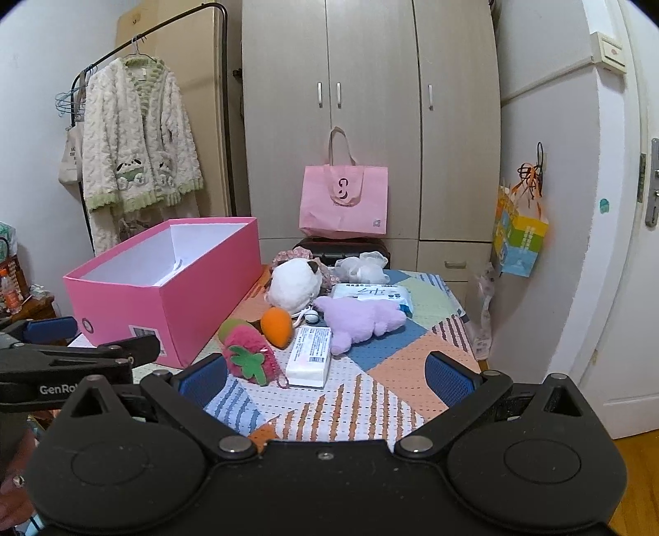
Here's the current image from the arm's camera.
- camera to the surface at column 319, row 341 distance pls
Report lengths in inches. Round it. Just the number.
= 14
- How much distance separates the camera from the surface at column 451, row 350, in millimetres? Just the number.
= 359
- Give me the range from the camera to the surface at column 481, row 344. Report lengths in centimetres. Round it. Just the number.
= 124
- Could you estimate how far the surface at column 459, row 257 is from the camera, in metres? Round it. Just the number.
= 1.26
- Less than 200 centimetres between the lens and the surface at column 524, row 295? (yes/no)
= yes
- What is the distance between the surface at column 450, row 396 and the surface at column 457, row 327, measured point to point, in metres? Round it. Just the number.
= 0.33
